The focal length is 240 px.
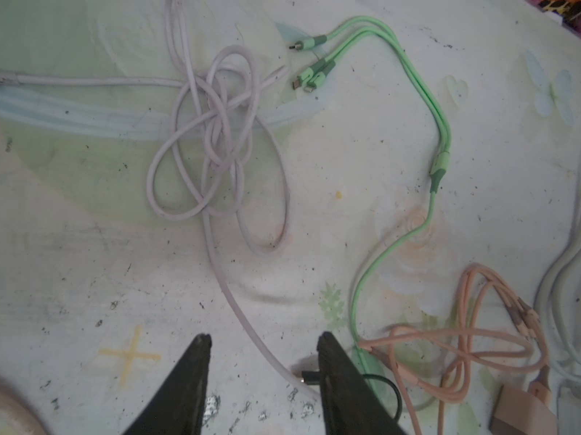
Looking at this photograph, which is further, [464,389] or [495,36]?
[495,36]

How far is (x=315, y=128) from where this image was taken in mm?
205

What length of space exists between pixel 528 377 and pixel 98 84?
0.448m

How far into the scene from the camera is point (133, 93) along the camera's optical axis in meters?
0.148

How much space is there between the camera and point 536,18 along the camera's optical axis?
0.369m

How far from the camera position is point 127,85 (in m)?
0.147

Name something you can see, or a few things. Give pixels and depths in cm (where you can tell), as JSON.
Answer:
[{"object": "scuffed pale table", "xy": [38, 245], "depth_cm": 12.3}, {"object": "pale lilac rubbery cable", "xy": [212, 151]}, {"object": "small black connector", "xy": [309, 376], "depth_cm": 17.6}]

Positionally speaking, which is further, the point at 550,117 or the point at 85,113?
the point at 550,117

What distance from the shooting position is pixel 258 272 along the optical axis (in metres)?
0.175

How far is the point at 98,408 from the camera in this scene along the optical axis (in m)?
0.130

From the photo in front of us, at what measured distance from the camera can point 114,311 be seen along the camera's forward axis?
136 millimetres

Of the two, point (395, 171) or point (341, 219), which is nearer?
point (341, 219)

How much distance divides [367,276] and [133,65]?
0.729 ft

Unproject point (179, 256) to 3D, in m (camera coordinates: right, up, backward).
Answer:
(-0.073, -0.024, -0.153)

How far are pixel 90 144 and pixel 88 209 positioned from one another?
0.038 metres

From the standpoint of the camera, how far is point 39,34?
129 mm

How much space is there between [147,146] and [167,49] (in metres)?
0.067

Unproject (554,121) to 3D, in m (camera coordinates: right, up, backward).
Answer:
(0.344, 0.118, -0.358)
